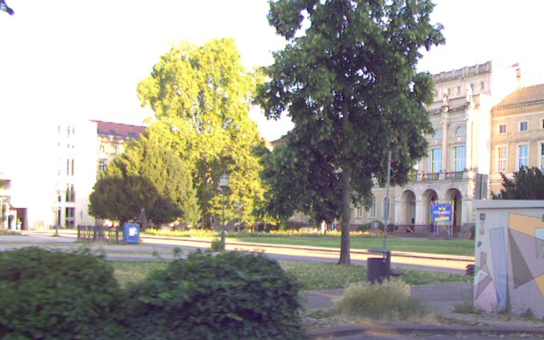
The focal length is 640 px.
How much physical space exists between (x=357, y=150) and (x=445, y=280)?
4610 mm

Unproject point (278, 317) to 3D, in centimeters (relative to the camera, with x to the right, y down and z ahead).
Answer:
(9, 167, 742)

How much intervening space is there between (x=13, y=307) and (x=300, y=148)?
40.8ft

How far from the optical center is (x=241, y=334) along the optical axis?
7101mm

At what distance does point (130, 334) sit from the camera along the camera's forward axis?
6.59 meters

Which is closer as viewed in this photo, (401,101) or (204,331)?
(204,331)

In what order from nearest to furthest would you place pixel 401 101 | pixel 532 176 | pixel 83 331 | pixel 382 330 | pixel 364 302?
pixel 83 331
pixel 382 330
pixel 364 302
pixel 401 101
pixel 532 176

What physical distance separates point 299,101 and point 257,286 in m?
11.9

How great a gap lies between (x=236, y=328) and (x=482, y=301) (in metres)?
4.71

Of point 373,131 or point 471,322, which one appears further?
point 373,131

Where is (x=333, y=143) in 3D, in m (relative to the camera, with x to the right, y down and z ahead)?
(1.82, -0.74, 18.90)

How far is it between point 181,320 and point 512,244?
17.8ft

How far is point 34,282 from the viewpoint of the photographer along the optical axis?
20.7ft

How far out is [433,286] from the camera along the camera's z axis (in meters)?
13.4

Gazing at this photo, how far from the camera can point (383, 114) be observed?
18.9 m

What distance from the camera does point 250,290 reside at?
7.29 meters

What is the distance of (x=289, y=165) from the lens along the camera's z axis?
17.1m

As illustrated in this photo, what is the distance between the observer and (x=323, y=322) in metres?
8.22

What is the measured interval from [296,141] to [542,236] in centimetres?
930

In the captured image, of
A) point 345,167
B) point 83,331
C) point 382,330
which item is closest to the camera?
point 83,331

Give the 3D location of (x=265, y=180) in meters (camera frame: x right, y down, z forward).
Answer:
(-0.14, 0.30, 17.57)

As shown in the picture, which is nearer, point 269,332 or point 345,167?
point 269,332

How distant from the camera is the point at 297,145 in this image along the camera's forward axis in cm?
1747
